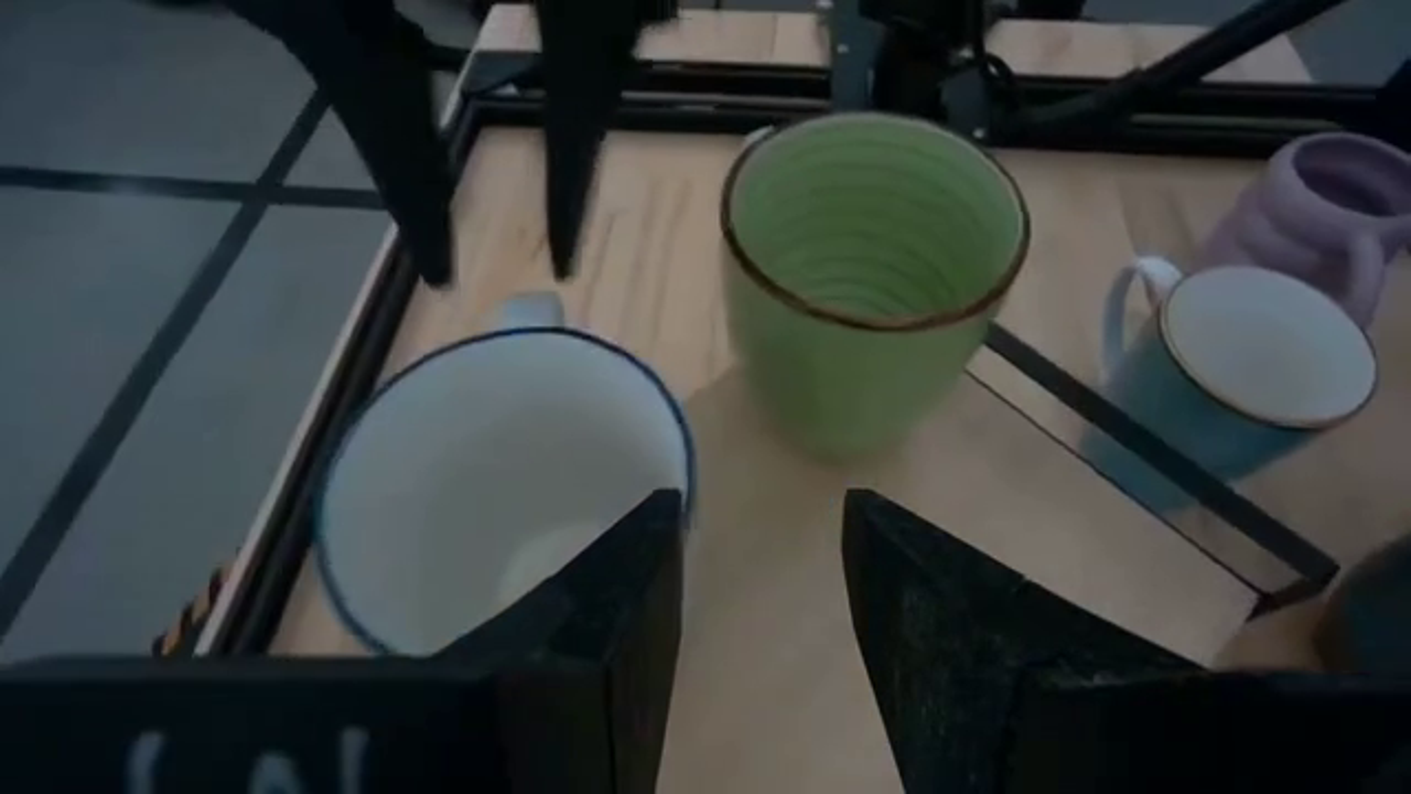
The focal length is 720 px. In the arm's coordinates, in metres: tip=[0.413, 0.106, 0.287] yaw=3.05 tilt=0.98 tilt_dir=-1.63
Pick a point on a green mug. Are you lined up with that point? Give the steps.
Green mug: pixel (874, 217)
Where the gripper would land if lowered straight down: (770, 729)
Error right in the image ≈ 0.043 m
Error up in the image ≈ 0.147 m
Image right, in the arm's axes = (cos(yaw), sin(yaw)) = (cos(3.05), sin(3.05)) = (-0.996, 0.091)
Image up, in the arm's axes = (-sin(yaw), cos(yaw)) = (-0.091, -0.996)
Move = error right × image right + error up × image up = 0.043 × (-0.996, 0.091) + 0.147 × (-0.091, -0.996) = (-0.056, -0.142) m
Target = tip + move = (0.413, 0.106) + (-0.056, -0.142) = (0.357, -0.036) m
Length of the move = √((-0.056)² + (-0.142)²) = 0.153 m
Lined up (within 0.02 m)? 0.153 ≥ 0.02, so no
